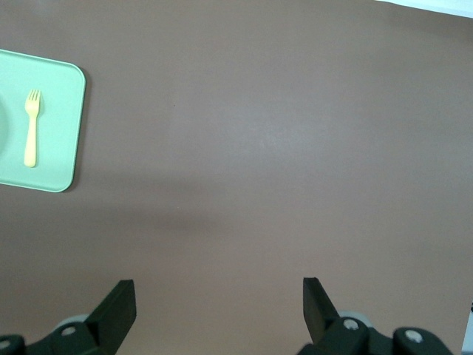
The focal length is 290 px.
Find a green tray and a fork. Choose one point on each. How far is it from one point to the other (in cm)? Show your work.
Green tray: pixel (60, 80), depth ~ 57.7 cm
Fork: pixel (32, 105), depth ~ 57.3 cm
Gap across the image ~ 7.4 cm
Depth gap = 57.7 - 57.3 = 0.4 cm
Straight-line distance = sqrt(gap across the image**2 + depth gap**2) = sqrt(7.4**2 + 0.4**2) = 7.4 cm
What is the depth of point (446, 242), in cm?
66.1
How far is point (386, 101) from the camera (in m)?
0.621
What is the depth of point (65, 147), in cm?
59.1
